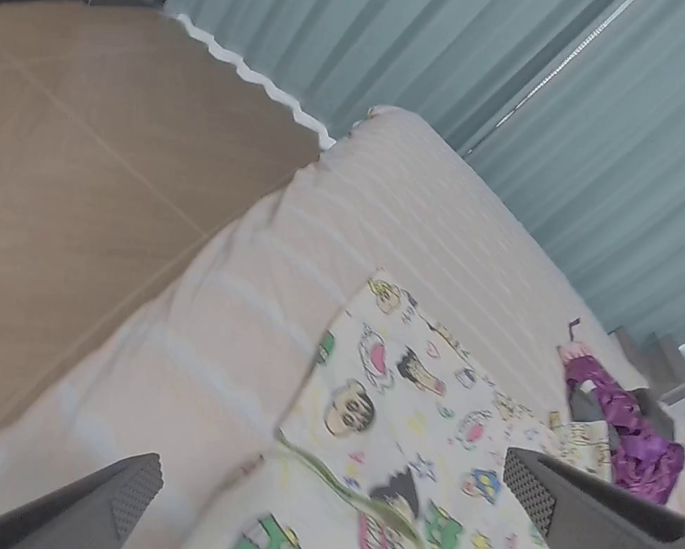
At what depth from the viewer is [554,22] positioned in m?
1.163

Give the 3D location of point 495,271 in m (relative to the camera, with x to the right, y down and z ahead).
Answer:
(0.313, -0.006, 0.721)

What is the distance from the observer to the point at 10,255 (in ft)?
1.692

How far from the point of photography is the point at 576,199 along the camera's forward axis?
149.2 centimetres

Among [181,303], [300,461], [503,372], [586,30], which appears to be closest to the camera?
[300,461]

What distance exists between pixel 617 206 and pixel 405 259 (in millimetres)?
1562

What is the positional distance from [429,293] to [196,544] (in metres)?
0.392

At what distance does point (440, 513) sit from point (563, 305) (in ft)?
3.198

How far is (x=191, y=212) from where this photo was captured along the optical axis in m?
0.899

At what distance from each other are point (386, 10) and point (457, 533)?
171.1 centimetres

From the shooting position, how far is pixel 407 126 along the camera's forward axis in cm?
103.0

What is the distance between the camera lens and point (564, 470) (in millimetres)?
67

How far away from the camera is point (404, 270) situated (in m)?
0.462

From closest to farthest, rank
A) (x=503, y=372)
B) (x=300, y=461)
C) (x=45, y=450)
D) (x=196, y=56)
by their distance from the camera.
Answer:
1. (x=45, y=450)
2. (x=300, y=461)
3. (x=503, y=372)
4. (x=196, y=56)

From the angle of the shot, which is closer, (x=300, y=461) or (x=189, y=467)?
(x=189, y=467)

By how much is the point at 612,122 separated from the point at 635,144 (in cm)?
15.2

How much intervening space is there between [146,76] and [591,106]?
1.742m

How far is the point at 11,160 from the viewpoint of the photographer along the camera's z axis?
60.5cm

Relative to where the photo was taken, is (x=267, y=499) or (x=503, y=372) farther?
(x=503, y=372)

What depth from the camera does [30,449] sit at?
0.460 feet

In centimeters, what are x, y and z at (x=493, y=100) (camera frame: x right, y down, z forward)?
(64.0, -73.2, 139.6)

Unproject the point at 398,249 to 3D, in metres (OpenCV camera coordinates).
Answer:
(0.075, -0.033, 0.488)

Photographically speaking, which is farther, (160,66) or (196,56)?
(196,56)
